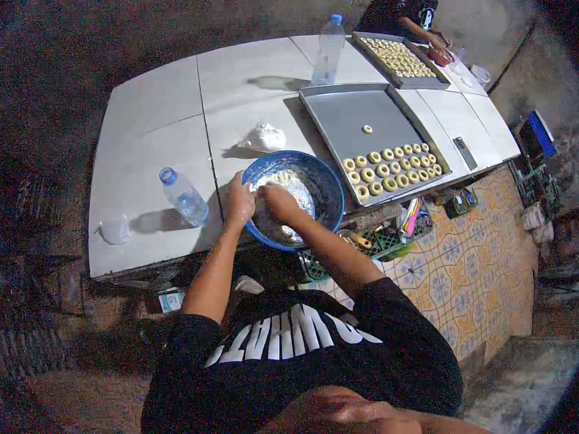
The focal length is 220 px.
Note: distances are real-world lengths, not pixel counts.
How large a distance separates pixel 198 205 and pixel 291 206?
0.240 metres

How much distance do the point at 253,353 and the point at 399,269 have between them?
1535 mm

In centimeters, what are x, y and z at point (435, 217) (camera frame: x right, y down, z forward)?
(131.2, 0.4, 167.4)

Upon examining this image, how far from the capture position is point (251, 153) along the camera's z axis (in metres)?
0.609

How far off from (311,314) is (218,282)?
0.645 ft

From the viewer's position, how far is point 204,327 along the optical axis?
14.65 inches

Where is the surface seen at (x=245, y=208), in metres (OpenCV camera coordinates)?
(-0.095, -0.019, 0.477)

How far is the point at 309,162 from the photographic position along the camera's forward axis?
1.991 ft

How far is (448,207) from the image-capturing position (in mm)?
1636

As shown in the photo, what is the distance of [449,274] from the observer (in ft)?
4.944

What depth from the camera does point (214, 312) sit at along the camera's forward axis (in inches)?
15.52

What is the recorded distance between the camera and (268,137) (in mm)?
593

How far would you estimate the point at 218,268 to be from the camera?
433 mm

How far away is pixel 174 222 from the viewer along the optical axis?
0.540 metres

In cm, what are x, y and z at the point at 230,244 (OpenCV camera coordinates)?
(-12.2, 5.8, 44.8)
